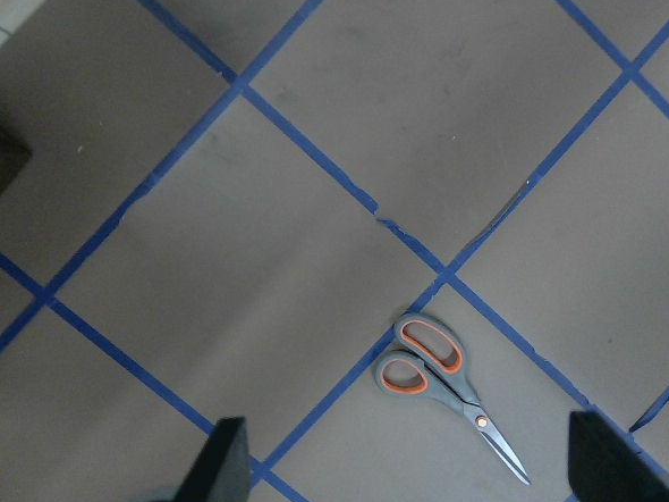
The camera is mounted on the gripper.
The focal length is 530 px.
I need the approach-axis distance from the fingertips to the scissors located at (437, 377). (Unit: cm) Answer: Approximately 29.6 cm.
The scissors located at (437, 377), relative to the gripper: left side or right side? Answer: Right.
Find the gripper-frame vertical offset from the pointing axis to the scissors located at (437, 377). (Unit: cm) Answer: Down 9.9 cm.
